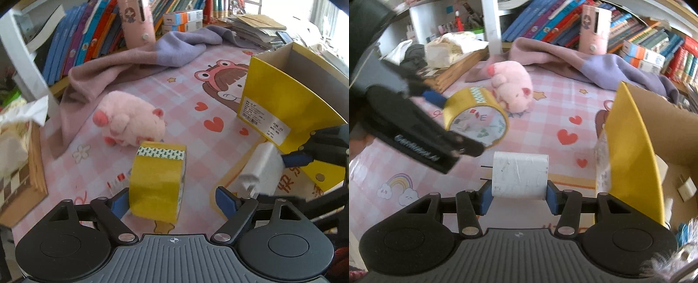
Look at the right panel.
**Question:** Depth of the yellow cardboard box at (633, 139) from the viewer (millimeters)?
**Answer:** About 112 mm.

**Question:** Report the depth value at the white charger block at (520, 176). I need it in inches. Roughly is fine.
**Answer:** About 5 in.

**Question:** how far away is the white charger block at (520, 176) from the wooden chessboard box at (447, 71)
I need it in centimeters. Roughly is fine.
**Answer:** About 36 cm.

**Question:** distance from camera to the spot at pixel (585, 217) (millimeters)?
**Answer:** About 167 mm.

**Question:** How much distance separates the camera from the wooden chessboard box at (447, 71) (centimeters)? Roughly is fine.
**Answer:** About 36 cm.

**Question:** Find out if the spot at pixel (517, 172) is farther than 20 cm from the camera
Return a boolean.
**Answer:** False

